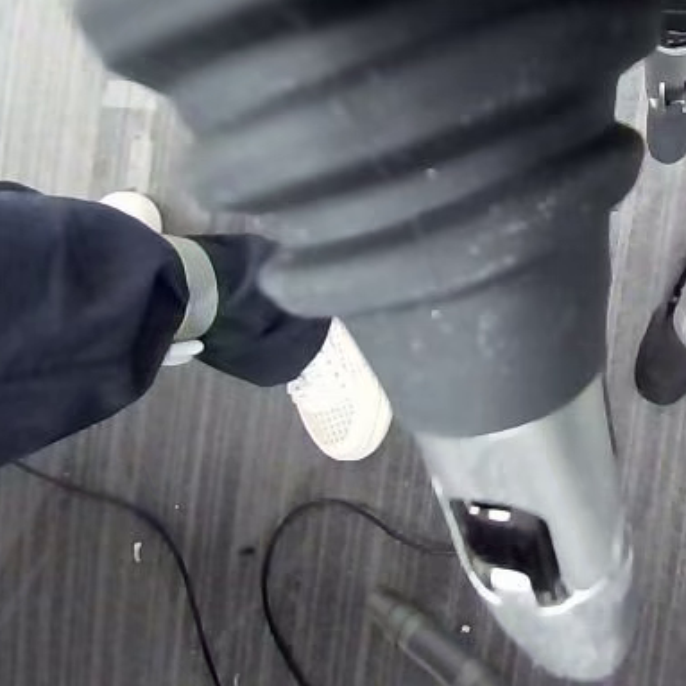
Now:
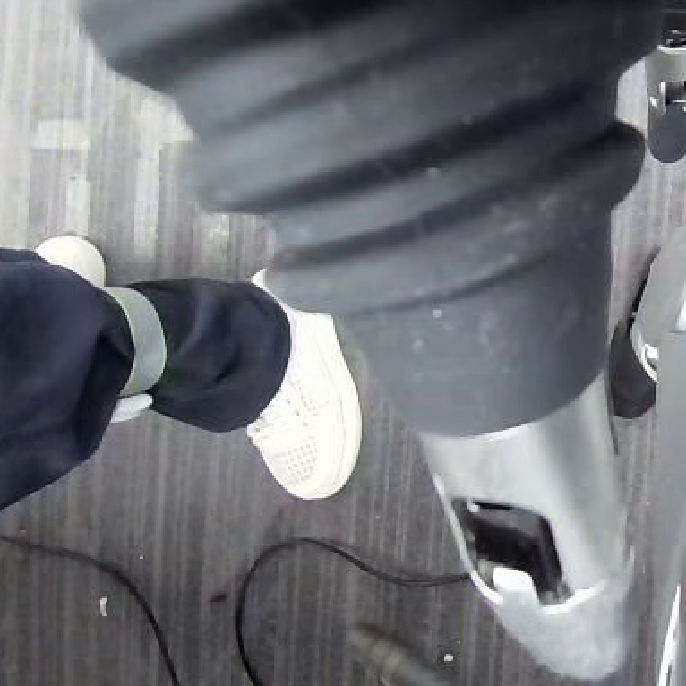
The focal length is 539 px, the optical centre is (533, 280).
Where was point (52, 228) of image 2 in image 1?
[115, 183]
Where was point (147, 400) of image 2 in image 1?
[198, 346]
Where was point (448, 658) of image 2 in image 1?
[465, 629]
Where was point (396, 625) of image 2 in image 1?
[416, 592]
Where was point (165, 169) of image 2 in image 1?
hidden
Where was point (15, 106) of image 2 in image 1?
[86, 66]
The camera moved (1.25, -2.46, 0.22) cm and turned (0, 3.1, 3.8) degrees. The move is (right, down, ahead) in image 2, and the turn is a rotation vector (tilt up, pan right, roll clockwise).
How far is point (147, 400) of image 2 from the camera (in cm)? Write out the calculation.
Match in image 1: (198, 346)
Lens distortion: small
With the camera's turn undone = (198, 346) rotated by (0, -3.1, -3.8) degrees = (162, 372)
Disparity in y = 372 − 400 = -28 px
Pixels from centre = 372 − 280 = 92 px
Depth = (focal length × move down − pixels from centre × move ahead) ÷ disparity = (539 × (-2.46) − 92 × 0.22) ÷ (-28) = (-1325.94 − 20.24) ÷ (-28) = -1346.18 ÷ (-28) = 48.1 cm
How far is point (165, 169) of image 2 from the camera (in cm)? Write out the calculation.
Match in image 1: hidden, so can't triangulate
Estimated depth ≈ 69.0 cm
